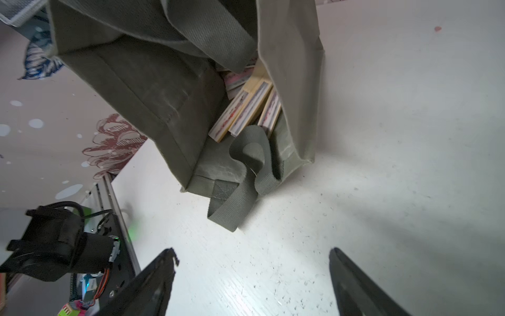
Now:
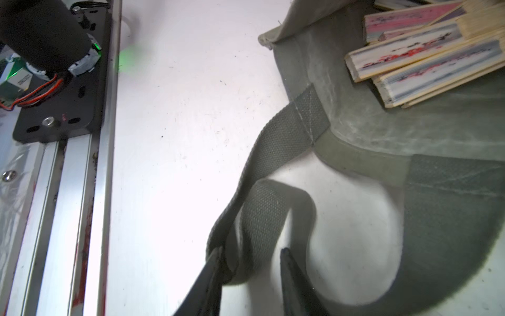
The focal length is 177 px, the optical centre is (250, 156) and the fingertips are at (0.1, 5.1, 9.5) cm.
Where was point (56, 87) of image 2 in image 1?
[108, 274]
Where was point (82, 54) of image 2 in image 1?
[111, 248]
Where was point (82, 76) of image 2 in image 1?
[116, 259]
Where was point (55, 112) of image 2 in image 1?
[112, 287]
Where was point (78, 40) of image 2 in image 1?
[106, 243]
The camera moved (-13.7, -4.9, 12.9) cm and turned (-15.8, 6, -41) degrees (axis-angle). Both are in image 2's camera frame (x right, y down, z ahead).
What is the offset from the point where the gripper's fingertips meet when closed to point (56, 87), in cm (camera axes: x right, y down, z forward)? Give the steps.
Same point in image 1: (108, 274)
Lens distortion: small, but non-square pixels can throw off triangulation
Estimated depth: about 18.4 cm
Right of the camera: about -20.2 cm
Down from the camera: about -6.7 cm
Offset = (right, down, depth) - fingertips = (-20.2, -6.7, 18.4) - (0.1, 5.1, 9.5) = (-20.3, -11.8, 8.9) cm
Would the fingertips close on that exact spot? no
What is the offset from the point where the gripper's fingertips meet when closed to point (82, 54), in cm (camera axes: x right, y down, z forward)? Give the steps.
Same point in image 1: (111, 248)
Lens distortion: small, but non-square pixels can throw off triangulation
Estimated depth: about 19.4 cm
Right of the camera: about -18.4 cm
Down from the camera: about -10.5 cm
Offset = (right, down, depth) - fingertips = (-18.4, -10.5, 19.4) - (0.1, 5.1, 9.5) = (-18.5, -15.6, 9.9) cm
Would the fingertips close on that exact spot? no
